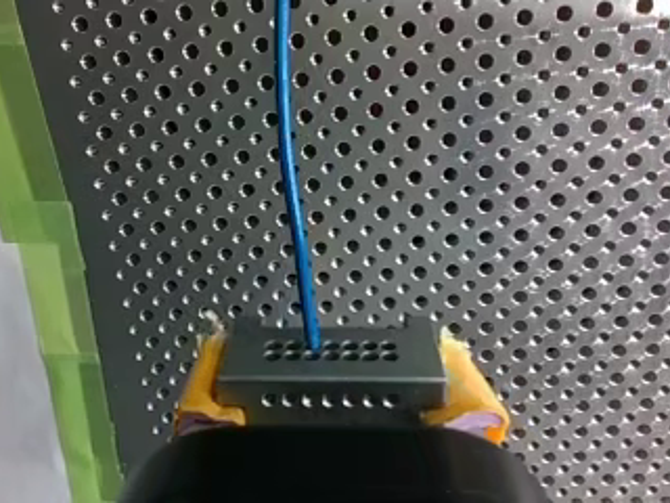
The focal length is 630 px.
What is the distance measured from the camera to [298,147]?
36.9 cm

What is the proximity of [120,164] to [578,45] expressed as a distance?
267 mm

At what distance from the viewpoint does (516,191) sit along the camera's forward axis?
36.9cm

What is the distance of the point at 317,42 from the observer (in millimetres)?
348

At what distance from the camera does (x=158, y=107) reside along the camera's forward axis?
1.202 feet

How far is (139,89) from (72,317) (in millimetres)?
162

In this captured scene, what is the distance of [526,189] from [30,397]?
0.368 metres

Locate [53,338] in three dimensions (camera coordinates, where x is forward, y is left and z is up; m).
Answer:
(0.427, 0.192, -0.059)

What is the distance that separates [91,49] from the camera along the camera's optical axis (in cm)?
35.8

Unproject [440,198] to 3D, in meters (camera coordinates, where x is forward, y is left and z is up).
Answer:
(0.374, -0.062, 0.031)

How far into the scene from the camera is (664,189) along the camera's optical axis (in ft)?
1.192

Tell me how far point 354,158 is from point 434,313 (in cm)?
11.1

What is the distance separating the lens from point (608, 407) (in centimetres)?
41.5

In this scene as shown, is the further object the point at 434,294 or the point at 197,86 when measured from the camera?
the point at 434,294

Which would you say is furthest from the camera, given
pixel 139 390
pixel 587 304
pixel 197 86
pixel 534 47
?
pixel 139 390

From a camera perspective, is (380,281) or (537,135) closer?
(537,135)

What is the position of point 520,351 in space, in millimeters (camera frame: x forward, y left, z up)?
(406, -119, -64)

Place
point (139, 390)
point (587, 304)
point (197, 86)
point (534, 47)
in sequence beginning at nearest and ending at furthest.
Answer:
point (534, 47) → point (197, 86) → point (587, 304) → point (139, 390)

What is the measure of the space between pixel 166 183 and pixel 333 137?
10.6 cm

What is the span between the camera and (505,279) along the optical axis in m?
0.389

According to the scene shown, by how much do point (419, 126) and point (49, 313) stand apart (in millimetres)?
271

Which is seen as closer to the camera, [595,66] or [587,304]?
[595,66]

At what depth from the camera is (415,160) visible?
1.204 ft
